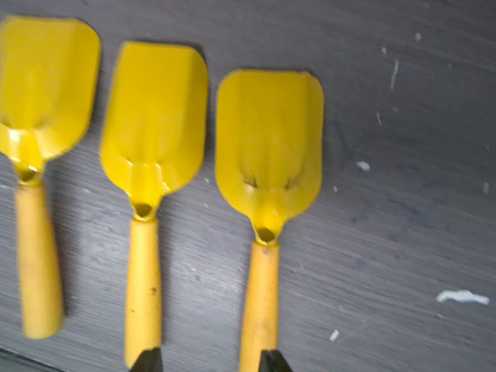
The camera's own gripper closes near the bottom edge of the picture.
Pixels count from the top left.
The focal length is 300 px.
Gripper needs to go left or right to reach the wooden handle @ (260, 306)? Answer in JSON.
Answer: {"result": "right"}
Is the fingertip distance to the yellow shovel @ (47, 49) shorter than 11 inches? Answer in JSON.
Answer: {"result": true}
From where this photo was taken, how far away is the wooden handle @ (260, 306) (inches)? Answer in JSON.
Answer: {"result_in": 7.3}
